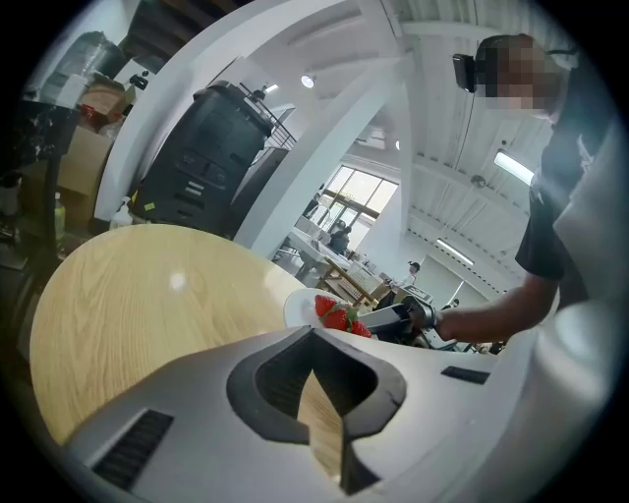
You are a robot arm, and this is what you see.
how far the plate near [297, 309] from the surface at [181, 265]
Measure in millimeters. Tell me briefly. As the crow flies, the plate near [297, 309] to the surface at [181, 265] is 224 mm.
